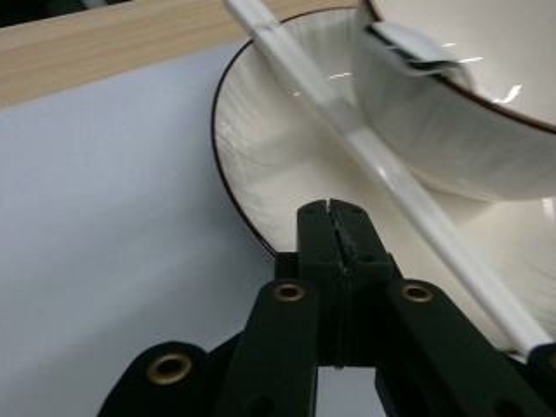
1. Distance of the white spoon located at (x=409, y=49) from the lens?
approx. 77 millimetres
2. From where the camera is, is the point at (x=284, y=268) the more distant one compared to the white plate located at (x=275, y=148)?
no
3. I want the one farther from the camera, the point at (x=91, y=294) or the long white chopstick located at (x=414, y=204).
the long white chopstick located at (x=414, y=204)
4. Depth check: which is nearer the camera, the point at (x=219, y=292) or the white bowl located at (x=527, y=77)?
the point at (x=219, y=292)
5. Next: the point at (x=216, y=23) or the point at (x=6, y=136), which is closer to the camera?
the point at (x=6, y=136)
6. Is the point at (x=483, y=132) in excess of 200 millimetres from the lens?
no
